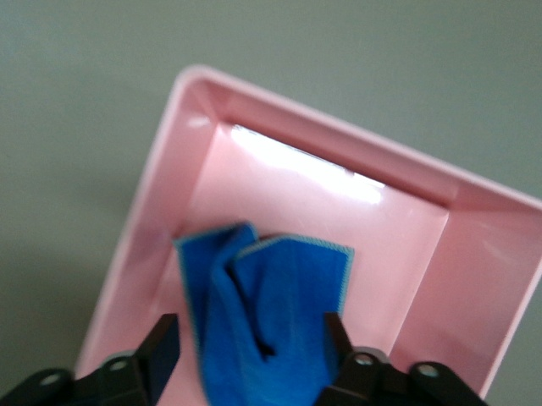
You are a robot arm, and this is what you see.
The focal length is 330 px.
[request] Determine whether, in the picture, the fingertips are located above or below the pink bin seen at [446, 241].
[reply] below
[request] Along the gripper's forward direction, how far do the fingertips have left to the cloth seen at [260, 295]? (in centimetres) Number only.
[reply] 8.6
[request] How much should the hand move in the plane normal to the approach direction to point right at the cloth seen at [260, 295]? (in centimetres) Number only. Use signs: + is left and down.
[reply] (-0.2, 2.0)
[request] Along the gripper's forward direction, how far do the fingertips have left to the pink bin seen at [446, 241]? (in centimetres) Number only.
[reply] 12.1
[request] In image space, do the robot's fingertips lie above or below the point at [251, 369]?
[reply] above
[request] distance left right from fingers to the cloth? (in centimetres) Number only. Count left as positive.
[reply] -0.2
